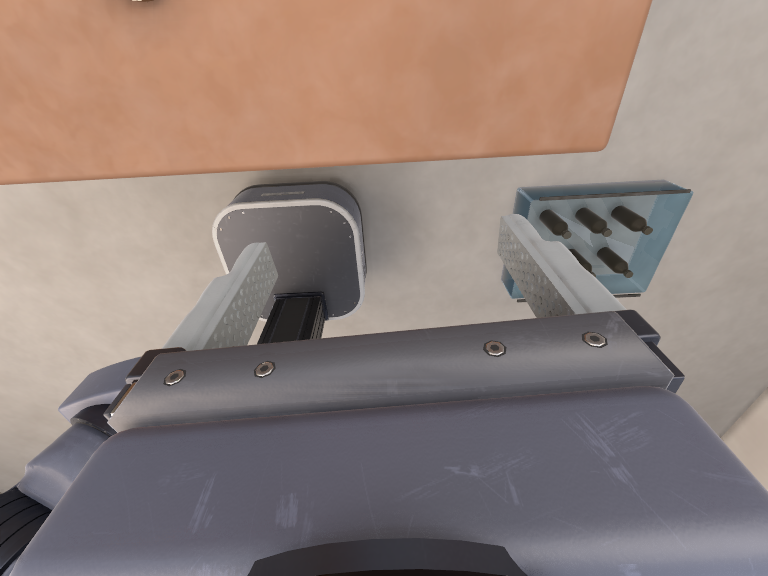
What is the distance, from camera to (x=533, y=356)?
0.223 feet

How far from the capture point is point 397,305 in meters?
1.554

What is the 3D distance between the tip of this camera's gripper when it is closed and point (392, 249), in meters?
1.232

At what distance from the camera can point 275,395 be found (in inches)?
2.65

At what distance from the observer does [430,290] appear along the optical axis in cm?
150.8

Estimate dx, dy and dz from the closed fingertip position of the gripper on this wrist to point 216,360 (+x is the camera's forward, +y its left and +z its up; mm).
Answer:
(-85, 39, -37)

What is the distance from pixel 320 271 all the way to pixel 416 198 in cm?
46.1

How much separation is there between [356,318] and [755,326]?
6.543ft

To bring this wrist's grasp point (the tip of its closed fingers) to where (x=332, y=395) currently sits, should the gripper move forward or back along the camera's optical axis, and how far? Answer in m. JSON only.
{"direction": "back", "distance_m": 0.097}

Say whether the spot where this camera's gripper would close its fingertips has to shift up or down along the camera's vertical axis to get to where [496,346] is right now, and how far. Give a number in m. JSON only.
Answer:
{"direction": "down", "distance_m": 0.033}

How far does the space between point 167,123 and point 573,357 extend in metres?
0.424

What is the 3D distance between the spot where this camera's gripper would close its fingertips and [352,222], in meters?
0.911

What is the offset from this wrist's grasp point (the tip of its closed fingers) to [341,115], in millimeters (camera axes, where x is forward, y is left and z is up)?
(179, 44, 158)

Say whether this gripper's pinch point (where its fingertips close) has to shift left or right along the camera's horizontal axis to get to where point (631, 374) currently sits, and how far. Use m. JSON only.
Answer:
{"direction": "right", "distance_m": 0.046}

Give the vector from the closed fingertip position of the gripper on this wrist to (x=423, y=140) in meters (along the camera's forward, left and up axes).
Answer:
(0.194, -0.043, 0.139)

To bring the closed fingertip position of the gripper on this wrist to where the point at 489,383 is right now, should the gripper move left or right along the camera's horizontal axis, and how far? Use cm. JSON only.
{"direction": "right", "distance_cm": 2.0}

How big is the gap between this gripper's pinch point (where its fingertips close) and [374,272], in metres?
1.288

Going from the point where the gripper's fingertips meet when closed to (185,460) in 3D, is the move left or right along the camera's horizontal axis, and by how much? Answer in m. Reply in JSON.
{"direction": "left", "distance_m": 0.034}

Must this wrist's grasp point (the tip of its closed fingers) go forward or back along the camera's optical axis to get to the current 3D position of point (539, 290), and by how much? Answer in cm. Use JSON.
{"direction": "back", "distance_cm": 4.6}

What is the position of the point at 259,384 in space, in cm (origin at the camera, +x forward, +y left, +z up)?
(7.0, 2.6, -2.0)
